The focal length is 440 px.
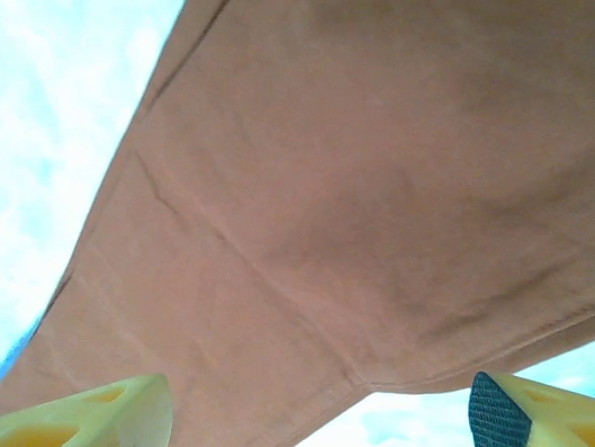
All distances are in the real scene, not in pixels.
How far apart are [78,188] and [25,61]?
8.4 cm

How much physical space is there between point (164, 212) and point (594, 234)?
22.8 centimetres

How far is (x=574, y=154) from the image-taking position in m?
0.16

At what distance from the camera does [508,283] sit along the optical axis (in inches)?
7.37

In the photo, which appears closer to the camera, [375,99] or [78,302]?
[375,99]

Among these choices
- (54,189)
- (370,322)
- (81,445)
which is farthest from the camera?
(54,189)

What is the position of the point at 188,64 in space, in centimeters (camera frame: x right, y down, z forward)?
(-5.4, -7.9, 22.5)

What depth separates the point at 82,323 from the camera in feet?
1.25

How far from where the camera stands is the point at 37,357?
41.6cm

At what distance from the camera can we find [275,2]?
7.51 inches

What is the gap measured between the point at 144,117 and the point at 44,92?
0.08m

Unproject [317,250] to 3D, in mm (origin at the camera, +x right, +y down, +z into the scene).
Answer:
(11, 14, 236)

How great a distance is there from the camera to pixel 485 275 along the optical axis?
7.58 inches

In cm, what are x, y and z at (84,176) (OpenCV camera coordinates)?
(-14.1, -3.1, 30.1)

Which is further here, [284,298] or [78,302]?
[78,302]

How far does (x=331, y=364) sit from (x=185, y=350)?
0.12 metres

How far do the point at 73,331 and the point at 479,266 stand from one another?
344 mm

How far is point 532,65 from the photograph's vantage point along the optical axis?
155mm

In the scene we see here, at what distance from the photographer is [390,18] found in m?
0.17

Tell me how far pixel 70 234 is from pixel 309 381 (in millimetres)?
208

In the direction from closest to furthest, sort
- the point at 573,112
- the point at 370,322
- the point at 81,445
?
1. the point at 81,445
2. the point at 573,112
3. the point at 370,322

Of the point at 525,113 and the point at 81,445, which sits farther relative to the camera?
the point at 525,113

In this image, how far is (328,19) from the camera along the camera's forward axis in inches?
7.21
